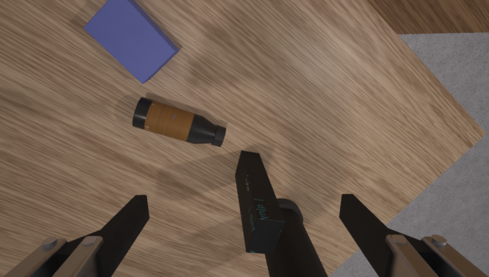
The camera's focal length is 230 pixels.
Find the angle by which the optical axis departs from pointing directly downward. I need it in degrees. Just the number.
24

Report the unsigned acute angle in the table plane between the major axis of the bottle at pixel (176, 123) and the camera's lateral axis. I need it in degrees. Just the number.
21

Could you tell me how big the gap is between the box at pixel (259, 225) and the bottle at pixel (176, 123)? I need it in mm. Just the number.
39

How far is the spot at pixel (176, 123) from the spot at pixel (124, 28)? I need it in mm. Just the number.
122

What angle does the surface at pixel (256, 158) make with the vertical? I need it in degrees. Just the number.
0

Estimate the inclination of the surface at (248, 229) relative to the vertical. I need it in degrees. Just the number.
0

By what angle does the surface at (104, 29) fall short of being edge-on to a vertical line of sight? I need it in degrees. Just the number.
90

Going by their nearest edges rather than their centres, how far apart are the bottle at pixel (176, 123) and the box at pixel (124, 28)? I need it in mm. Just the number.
21

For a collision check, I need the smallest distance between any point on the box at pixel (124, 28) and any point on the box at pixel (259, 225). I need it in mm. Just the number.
168

